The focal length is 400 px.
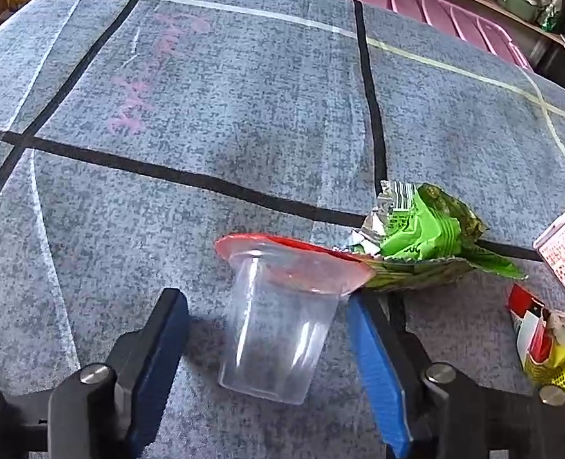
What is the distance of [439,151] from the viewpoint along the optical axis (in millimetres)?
202

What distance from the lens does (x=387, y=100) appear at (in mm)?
219

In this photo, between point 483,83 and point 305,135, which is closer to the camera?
point 305,135

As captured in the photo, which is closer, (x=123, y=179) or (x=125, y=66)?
(x=123, y=179)

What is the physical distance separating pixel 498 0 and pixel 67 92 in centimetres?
117.1

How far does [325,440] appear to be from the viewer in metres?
0.113

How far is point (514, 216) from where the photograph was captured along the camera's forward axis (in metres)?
0.189

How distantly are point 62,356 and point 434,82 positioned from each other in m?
0.260

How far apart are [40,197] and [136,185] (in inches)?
1.57

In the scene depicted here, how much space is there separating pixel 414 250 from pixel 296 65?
143 millimetres

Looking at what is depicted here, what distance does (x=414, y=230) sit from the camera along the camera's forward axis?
0.418 feet

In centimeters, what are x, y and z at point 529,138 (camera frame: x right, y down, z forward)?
(17.9, -6.1, 24.0)

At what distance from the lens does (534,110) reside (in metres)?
0.262

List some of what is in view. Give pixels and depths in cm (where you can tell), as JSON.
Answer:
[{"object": "crumpled green wrapper", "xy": [423, 240], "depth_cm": 12.1}, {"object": "clear plastic cup", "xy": [275, 330]}, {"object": "blue-grey tablecloth", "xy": [146, 195], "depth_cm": 14.6}]

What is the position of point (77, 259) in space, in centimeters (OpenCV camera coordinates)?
(-7.1, 1.2, 12.5)

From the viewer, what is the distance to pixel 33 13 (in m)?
0.206

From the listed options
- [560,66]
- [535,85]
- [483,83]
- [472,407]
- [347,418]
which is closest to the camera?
[472,407]

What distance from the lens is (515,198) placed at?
197 mm
